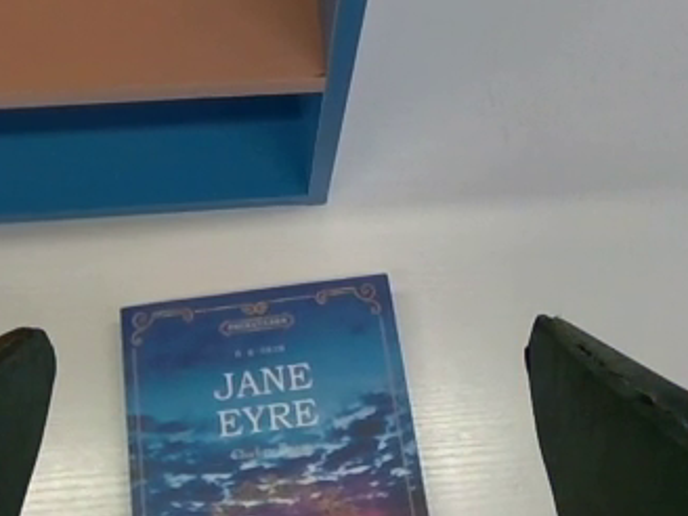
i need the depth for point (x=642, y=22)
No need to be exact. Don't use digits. Fifty-six centimetres.
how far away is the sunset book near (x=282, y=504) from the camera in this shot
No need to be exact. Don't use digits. Forty-one centimetres.
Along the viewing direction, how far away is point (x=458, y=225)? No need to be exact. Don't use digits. Fifty centimetres.
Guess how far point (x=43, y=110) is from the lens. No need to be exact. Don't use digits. Forty-eight centimetres.
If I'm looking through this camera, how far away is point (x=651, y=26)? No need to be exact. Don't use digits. Fifty-six centimetres.
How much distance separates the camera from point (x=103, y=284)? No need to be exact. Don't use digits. Forty-six centimetres.
